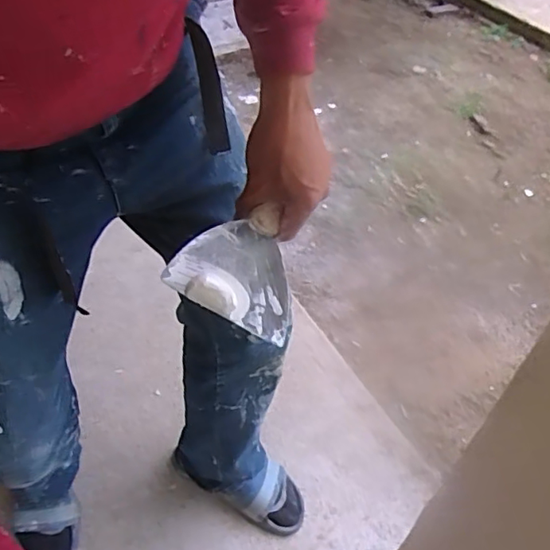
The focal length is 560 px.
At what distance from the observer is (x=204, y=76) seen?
60.5 cm

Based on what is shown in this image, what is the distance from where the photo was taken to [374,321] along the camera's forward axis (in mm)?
1610

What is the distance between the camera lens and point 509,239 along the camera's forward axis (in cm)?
186.6

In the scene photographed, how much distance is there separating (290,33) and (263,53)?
0.094 ft

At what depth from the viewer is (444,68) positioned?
2615 millimetres

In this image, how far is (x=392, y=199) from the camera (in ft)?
6.422

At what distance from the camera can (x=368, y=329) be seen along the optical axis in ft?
5.160

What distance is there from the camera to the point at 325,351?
4.245 ft

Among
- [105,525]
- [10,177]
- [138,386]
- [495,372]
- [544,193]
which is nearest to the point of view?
[10,177]

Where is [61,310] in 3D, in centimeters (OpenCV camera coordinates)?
(-23.7, 3.9, 60.3)

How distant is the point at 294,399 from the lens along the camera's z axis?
1.206m

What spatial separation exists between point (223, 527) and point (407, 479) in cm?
36.2

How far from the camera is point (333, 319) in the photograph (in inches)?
61.70

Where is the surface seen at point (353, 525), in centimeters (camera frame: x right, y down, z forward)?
(14.1, 45.7, 102.4)

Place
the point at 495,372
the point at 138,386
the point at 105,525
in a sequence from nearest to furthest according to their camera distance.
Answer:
the point at 105,525
the point at 138,386
the point at 495,372

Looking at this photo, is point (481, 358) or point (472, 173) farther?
point (472, 173)

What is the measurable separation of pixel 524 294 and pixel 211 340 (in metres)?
1.205

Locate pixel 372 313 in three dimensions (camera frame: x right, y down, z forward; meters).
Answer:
(0.279, 0.110, 1.628)

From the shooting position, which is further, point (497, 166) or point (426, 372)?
point (497, 166)

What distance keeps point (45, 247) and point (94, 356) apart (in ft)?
2.450

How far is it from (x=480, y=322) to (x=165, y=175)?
48.56 inches

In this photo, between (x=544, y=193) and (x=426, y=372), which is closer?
(x=426, y=372)

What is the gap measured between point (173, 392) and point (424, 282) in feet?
2.889
